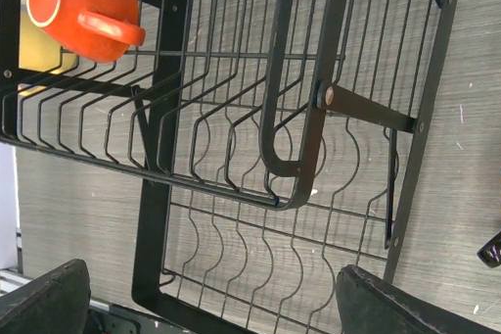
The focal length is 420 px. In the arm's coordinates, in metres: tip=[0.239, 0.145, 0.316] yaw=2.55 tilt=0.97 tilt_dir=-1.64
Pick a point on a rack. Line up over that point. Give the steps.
Rack: at (263, 110)
Going straight down, the gripper lands at: (390, 221)
Offset right in the image ~ 0.004 m
Offset up in the image ~ 0.058 m
Image right, in the arm's axes = (cos(yaw), sin(yaw)) = (cos(2.55), sin(2.55)) = (-0.830, 0.558)
Image up, in the arm's axes = (-sin(yaw), cos(yaw)) = (-0.558, -0.830)
Move = offset right * image right + offset up * image up = 0.004 * (-0.830, 0.558) + 0.058 * (-0.558, -0.830) = (-0.036, -0.046) m
Goal = tip + move = (0.239, 0.145) + (-0.036, -0.046) = (0.203, 0.099) m
Distance to move = sqrt((-0.036)**2 + (-0.046)**2) = 0.058 m
Already lined up (within 0.02 m)? 0.058 >= 0.02, so no
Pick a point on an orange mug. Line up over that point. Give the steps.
Orange mug: at (82, 10)
Going straight down, the gripper lands at: (390, 221)
Offset right in the image ~ -0.149 m
Offset up in the image ~ 0.143 m
Image right, in the arm's axes = (cos(yaw), sin(yaw)) = (cos(2.55), sin(2.55)) = (-0.830, 0.558)
Image up, in the arm's axes = (-sin(yaw), cos(yaw)) = (-0.558, -0.830)
Move = offset right * image right + offset up * image up = -0.149 * (-0.830, 0.558) + 0.143 * (-0.558, -0.830) = (0.044, -0.202) m
Goal = tip + move = (0.239, 0.145) + (0.044, -0.202) = (0.283, -0.057) m
Distance to move = sqrt(0.044**2 + (-0.202)**2) = 0.207 m
Already lined up (within 0.02 m)? 0.207 >= 0.02, so no
